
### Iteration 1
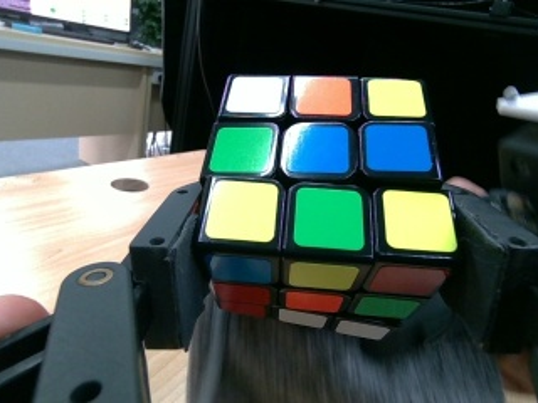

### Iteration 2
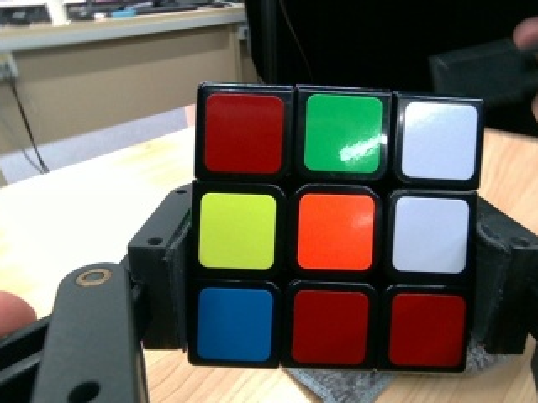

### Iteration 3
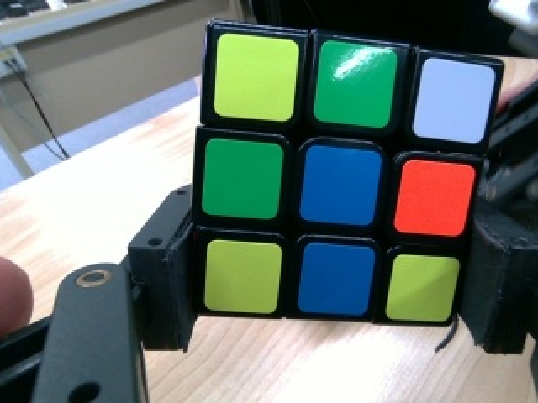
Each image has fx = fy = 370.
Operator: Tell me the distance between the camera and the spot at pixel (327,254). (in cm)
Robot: 7.8
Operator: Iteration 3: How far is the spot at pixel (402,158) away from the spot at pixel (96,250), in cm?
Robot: 27.8
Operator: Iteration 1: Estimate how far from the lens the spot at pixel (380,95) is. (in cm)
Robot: 10.4
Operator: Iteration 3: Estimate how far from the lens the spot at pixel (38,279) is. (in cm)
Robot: 28.1
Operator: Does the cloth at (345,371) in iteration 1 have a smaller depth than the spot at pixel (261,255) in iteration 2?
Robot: No.
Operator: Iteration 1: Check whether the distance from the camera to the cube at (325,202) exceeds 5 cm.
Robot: Yes.
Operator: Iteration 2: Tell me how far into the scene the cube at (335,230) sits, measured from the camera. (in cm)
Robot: 7.9
